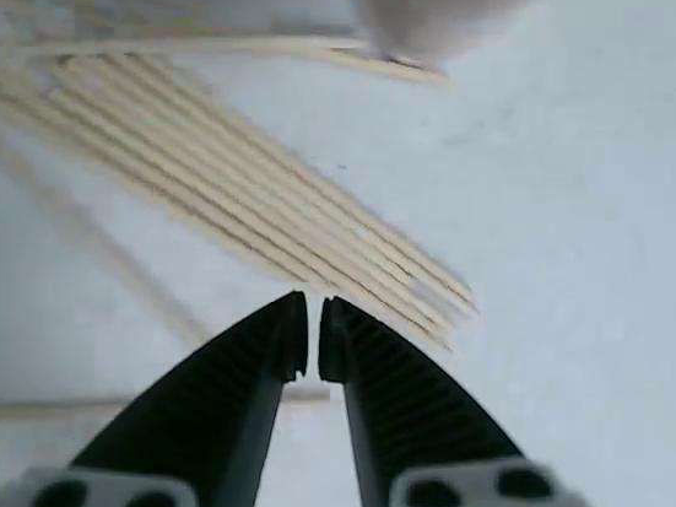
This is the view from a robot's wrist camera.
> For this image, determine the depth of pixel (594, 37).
approximately 25.8 centimeters
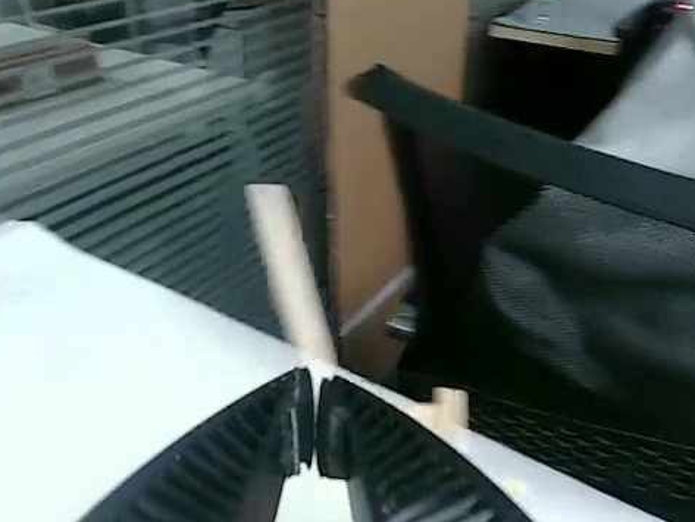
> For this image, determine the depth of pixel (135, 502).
approximately 9.3 centimeters
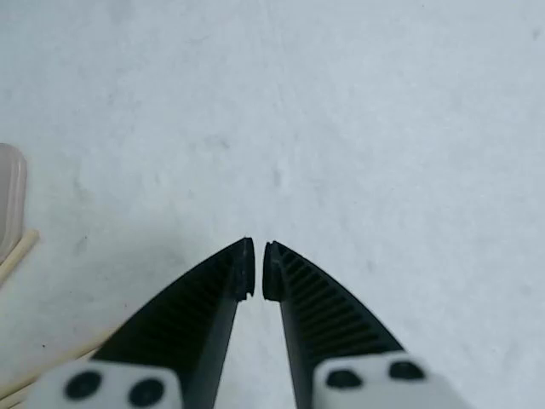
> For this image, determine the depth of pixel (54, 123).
approximately 22.2 centimeters
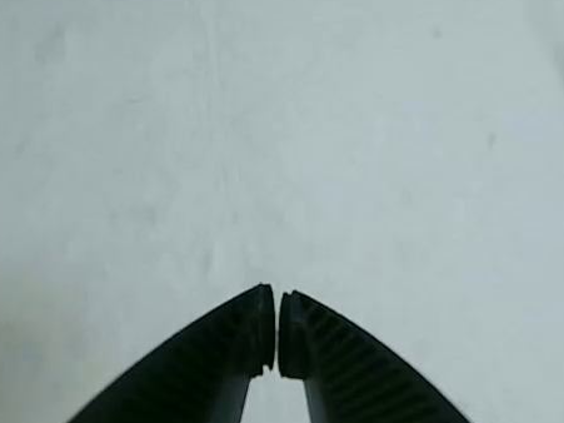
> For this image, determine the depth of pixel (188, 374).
approximately 10.2 centimeters
